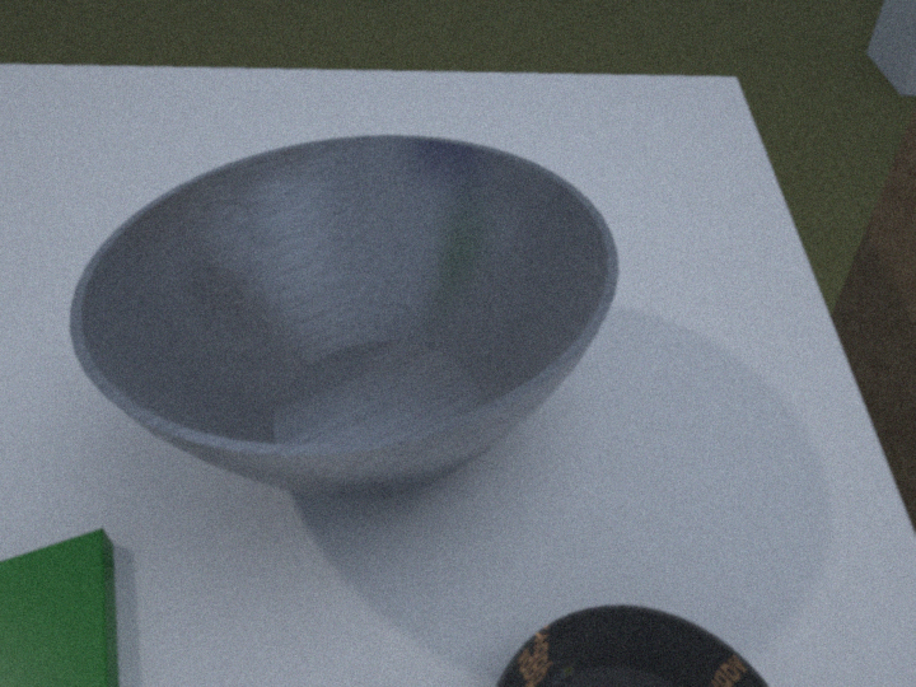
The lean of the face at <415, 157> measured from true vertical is 17 degrees.
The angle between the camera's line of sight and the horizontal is 41 degrees.
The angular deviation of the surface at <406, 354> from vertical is 90 degrees.
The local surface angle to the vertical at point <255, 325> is 33 degrees.
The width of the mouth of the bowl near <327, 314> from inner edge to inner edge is 18.7 centimeters.
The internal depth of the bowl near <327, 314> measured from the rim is 8.5 centimeters.
